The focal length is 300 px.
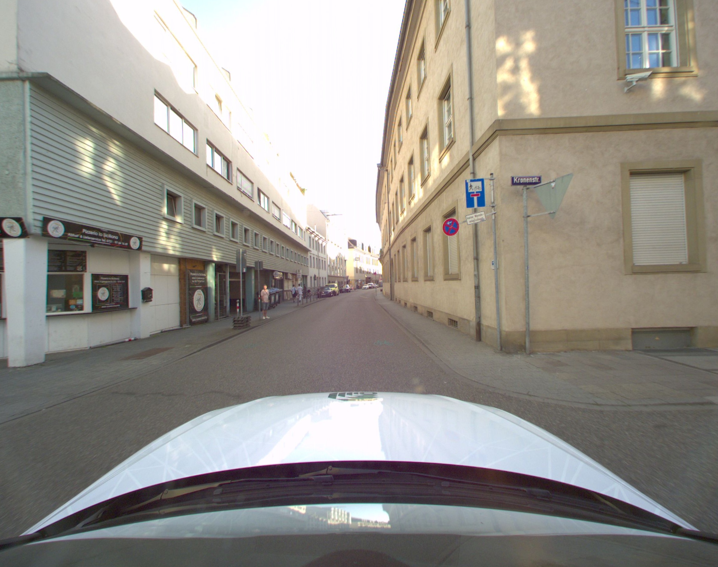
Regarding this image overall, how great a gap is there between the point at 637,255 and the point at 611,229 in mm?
922

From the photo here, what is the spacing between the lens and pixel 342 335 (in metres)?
9.37

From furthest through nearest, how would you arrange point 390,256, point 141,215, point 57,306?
point 390,256, point 141,215, point 57,306

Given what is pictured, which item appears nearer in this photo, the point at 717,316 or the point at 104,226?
the point at 717,316

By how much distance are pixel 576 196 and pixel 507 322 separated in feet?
10.2

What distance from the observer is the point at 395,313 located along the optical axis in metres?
15.2

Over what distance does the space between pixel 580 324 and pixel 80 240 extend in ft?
39.6

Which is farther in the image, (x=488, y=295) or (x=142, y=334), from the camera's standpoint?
(x=142, y=334)

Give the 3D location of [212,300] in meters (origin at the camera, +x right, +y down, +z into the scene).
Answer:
(-7.37, 0.85, 14.81)

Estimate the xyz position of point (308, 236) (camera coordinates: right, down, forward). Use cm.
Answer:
(-750, -678, 4378)

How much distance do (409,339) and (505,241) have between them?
3.65 metres

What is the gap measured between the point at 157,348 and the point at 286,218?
24.6 m

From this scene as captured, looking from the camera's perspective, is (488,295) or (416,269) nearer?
(488,295)

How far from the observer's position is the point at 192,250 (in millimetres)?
12585

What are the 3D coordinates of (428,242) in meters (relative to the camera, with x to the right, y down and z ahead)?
(3.08, -1.81, 13.46)

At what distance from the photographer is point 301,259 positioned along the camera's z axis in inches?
1460

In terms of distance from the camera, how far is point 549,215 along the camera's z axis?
663 centimetres

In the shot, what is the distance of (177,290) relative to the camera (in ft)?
41.2

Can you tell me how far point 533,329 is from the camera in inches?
263

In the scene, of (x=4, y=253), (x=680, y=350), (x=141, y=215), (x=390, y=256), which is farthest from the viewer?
(x=390, y=256)

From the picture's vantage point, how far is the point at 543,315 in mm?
6671

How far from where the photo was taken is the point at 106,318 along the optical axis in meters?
8.88

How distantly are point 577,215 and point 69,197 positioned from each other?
1200 cm
